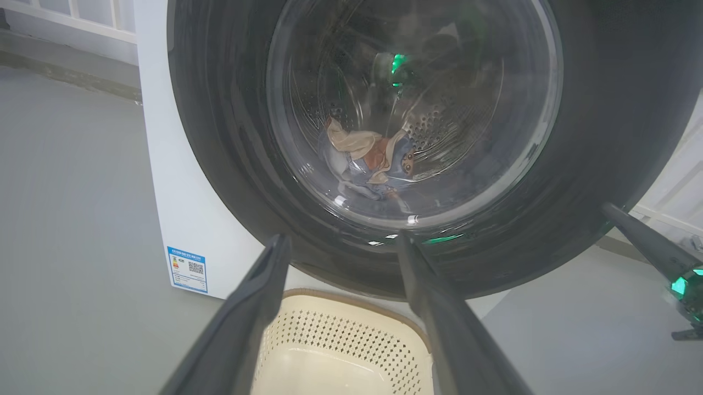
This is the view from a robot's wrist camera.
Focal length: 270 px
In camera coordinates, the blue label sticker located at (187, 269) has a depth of 46 centimeters.
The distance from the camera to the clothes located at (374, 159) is 40 centimeters.
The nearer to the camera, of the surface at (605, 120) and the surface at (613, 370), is the surface at (605, 120).
